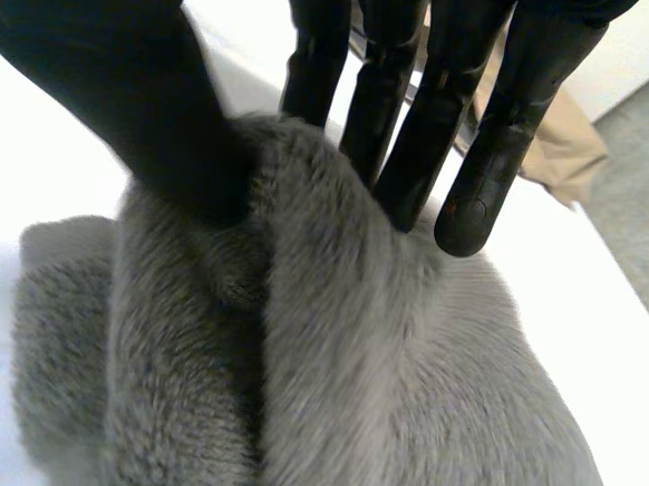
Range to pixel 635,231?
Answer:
Its depth is about 68.1 cm.
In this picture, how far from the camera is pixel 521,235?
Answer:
Maybe 49.3 cm.
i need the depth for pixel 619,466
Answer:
Pixel 619,466 sits about 33.1 cm away.
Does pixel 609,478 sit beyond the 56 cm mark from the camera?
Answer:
No
